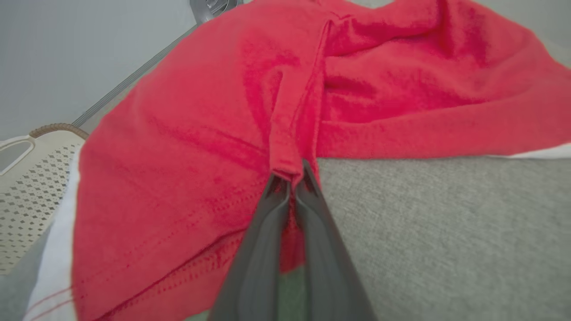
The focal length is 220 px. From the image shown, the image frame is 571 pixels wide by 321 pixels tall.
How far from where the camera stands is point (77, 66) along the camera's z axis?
344 millimetres

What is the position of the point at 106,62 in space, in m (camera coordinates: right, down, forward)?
(-0.326, -0.169, 0.380)

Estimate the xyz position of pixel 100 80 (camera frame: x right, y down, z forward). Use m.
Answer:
(-0.341, -0.139, 0.386)

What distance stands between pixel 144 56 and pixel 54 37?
0.508 ft

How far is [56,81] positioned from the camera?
1.072ft

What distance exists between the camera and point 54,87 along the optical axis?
1.074 ft

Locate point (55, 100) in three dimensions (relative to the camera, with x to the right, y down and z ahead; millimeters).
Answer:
(-379, -90, 338)

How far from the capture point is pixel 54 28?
0.293 metres

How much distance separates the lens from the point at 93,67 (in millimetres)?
365

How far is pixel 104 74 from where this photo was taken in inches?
15.29

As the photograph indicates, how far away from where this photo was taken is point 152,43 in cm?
44.0

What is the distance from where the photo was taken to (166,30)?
454 mm

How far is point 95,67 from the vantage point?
1.208 ft
